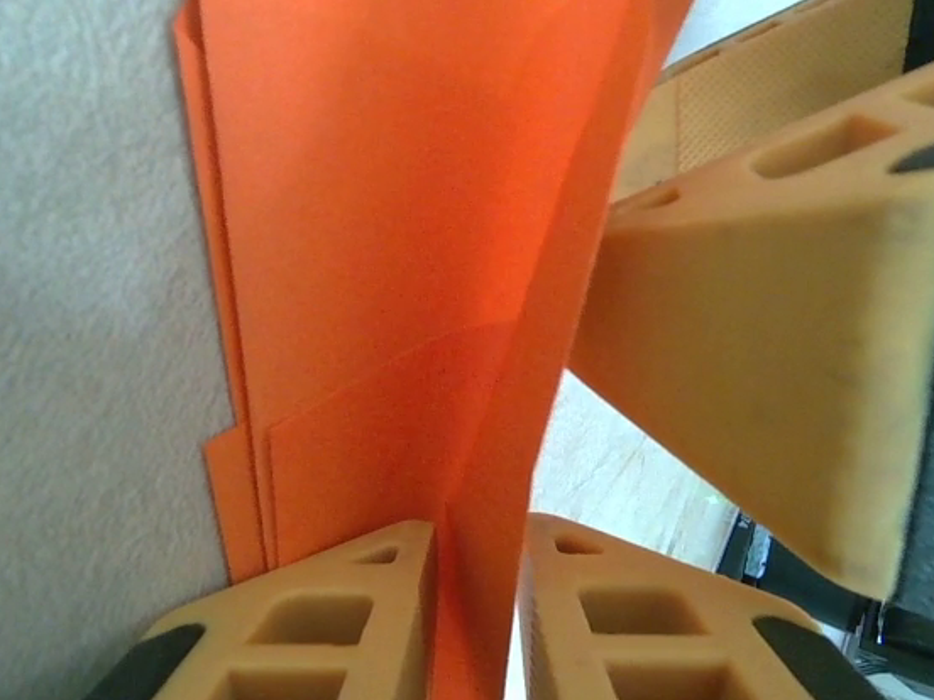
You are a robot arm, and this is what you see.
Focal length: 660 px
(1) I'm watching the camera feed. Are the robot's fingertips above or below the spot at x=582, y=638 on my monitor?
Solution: The robot's fingertips appear above the spot at x=582, y=638 in the photo.
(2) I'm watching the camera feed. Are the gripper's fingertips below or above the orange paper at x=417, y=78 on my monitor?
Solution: The gripper's fingertips appear below the orange paper at x=417, y=78 in the picture.
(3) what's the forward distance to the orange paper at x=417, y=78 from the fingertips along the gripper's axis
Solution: Still 0.6 in.
